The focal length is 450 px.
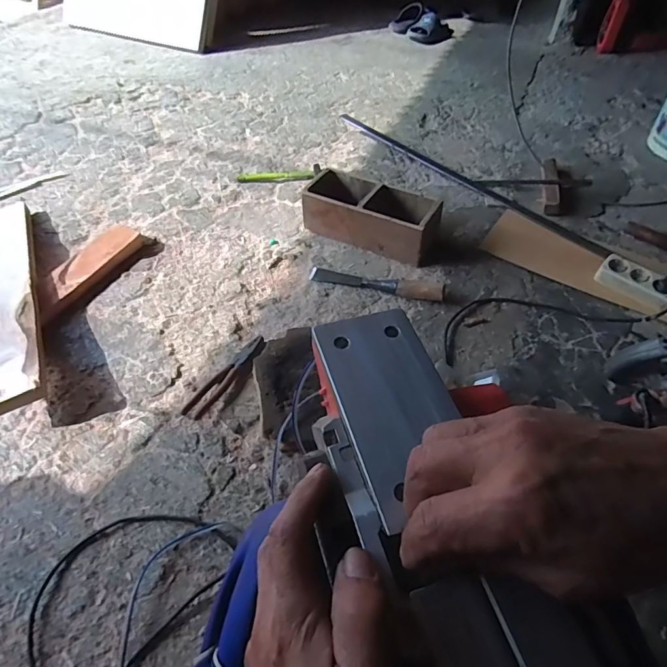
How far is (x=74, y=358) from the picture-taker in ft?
2.773

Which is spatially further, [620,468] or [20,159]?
[20,159]

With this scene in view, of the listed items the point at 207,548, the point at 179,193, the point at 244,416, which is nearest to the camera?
the point at 207,548

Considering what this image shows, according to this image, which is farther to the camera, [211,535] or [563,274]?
[563,274]

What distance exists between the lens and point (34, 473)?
696 millimetres

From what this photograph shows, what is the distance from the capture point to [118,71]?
1.731 metres

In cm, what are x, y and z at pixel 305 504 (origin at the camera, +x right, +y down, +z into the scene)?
(-1.5, 9.4, 24.7)

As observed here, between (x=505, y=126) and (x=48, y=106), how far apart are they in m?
1.533

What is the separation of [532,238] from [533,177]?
28.0 cm

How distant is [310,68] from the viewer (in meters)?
1.734

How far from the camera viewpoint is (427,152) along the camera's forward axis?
4.347 ft

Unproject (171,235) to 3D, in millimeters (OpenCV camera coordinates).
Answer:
(-393, -237, 1084)

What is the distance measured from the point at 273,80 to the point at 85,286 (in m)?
1.146

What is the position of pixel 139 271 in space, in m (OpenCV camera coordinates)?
(-0.433, -0.139, 0.999)

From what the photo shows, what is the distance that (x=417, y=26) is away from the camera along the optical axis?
193.2cm

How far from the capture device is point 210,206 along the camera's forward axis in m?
1.164

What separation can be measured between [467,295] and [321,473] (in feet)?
2.422

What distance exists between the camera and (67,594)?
58.1cm

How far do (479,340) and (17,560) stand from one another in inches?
31.62

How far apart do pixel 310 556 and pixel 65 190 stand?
130.2cm

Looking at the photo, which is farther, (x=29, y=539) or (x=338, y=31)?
(x=338, y=31)

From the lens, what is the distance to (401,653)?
21.4 centimetres

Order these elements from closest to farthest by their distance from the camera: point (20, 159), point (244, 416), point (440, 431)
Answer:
point (440, 431)
point (244, 416)
point (20, 159)
